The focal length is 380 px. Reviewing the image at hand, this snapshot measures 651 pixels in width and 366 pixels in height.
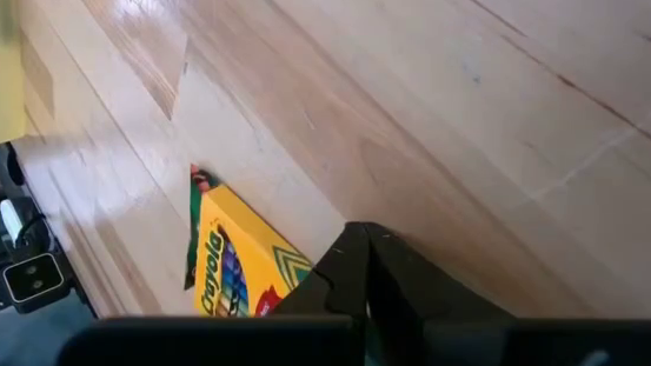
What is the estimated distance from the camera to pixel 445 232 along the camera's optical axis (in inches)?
3.25

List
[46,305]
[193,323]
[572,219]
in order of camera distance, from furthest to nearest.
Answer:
[46,305]
[572,219]
[193,323]

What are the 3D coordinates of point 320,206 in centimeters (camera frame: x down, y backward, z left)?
(0.6, -10.3, 0.1)

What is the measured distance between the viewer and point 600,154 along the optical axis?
0.195 feet

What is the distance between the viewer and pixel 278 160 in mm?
108

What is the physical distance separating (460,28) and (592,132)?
0.028 meters

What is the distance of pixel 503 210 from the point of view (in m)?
0.065

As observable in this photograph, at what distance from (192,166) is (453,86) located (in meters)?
0.106

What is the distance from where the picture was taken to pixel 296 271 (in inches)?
4.38

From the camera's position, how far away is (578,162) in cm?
6.2

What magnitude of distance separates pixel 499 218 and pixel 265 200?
7.1 cm

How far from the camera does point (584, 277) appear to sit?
0.060 metres

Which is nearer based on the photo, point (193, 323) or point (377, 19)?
point (193, 323)

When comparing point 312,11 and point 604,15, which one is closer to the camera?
point 604,15

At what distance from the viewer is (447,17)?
6.7cm

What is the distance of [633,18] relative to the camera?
5.1 centimetres

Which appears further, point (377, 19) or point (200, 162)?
point (200, 162)

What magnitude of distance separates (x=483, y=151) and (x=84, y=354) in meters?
0.067

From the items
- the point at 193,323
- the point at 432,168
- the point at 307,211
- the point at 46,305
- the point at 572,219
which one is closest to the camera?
the point at 193,323

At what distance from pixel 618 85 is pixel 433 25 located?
0.102 ft

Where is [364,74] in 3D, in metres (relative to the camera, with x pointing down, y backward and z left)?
(-0.023, -0.081, -0.008)

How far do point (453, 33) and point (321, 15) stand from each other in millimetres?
31

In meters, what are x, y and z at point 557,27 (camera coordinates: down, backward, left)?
(-0.024, -0.057, -0.036)
